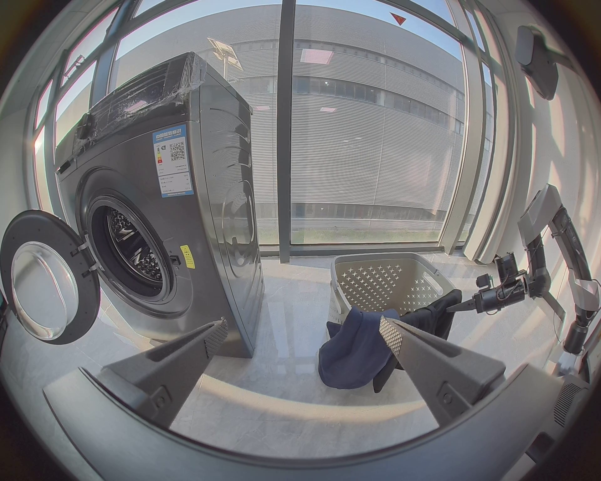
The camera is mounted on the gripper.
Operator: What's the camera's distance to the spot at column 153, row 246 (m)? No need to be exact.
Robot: 0.27 metres
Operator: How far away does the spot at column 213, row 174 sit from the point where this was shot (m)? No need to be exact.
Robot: 0.27 metres
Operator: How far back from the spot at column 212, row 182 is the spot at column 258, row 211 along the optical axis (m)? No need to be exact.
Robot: 0.78 metres
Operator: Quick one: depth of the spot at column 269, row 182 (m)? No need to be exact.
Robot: 0.97 metres
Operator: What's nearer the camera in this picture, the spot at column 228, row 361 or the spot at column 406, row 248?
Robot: the spot at column 228, row 361
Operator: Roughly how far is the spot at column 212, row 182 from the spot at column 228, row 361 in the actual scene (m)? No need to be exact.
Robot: 0.62 metres
